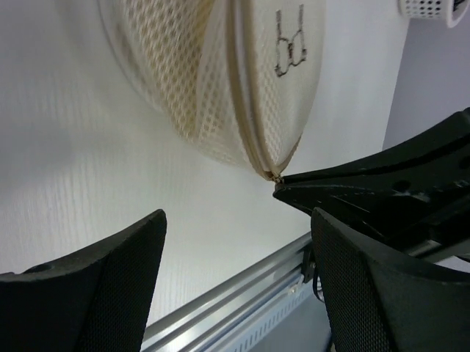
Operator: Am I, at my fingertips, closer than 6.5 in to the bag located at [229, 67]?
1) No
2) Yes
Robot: 2
